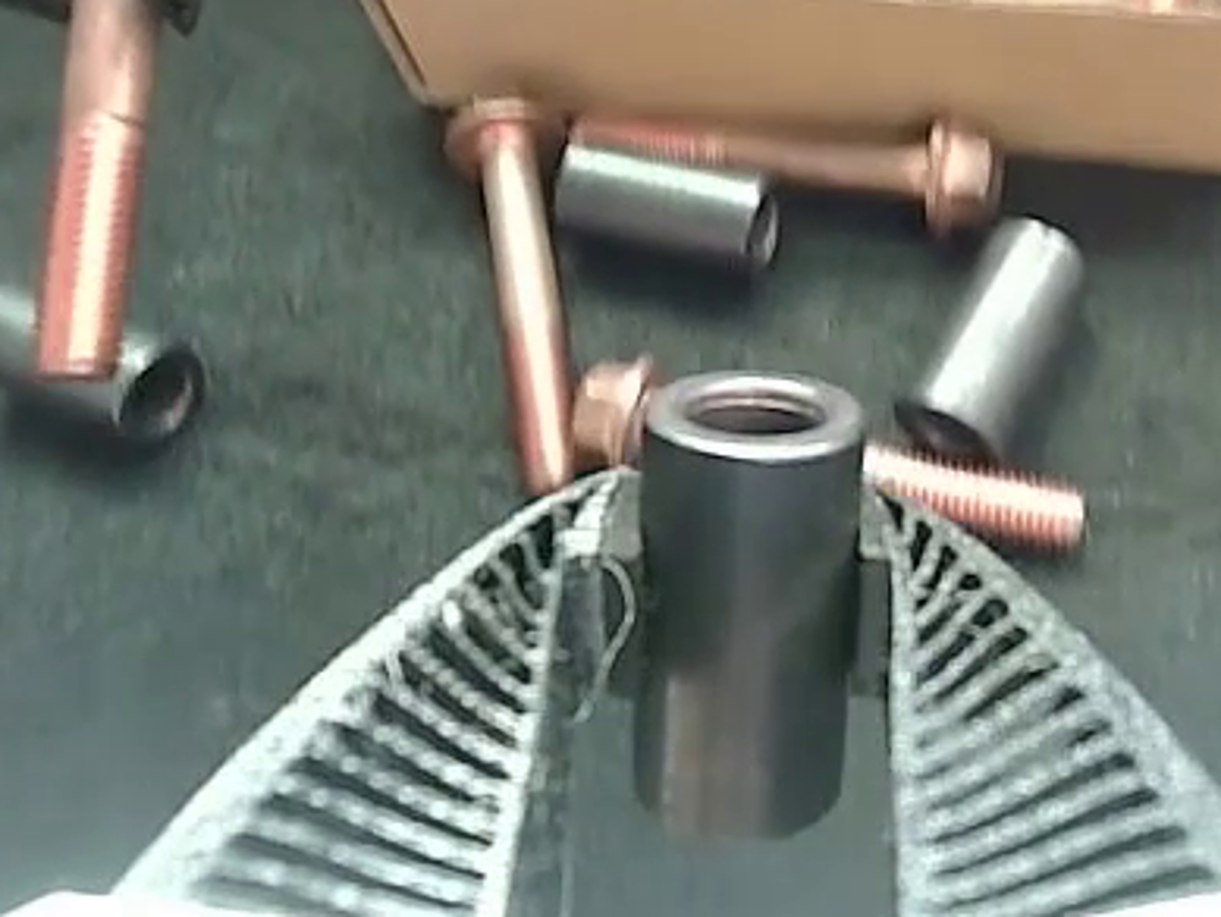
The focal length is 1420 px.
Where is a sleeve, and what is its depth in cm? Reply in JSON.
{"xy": [748, 607], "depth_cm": 11.7}
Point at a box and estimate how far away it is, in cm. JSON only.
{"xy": [808, 39], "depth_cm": 22.3}
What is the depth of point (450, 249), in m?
0.249
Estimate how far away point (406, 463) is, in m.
0.231
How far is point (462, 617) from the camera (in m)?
0.107
